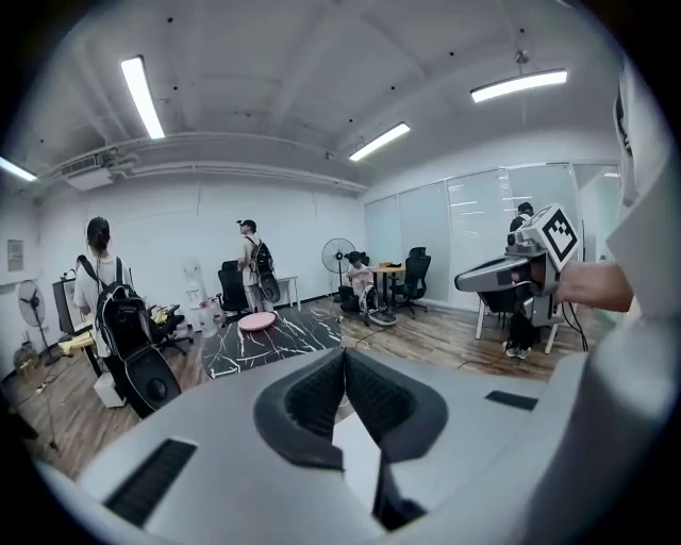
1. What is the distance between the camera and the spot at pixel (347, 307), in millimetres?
2774mm
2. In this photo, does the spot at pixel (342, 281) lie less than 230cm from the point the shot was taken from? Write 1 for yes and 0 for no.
0
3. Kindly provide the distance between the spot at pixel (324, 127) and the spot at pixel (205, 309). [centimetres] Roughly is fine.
390cm
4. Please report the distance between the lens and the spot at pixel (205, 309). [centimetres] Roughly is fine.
205cm
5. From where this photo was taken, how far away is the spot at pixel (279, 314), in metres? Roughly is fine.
1.14m
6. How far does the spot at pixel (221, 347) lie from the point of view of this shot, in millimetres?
690mm
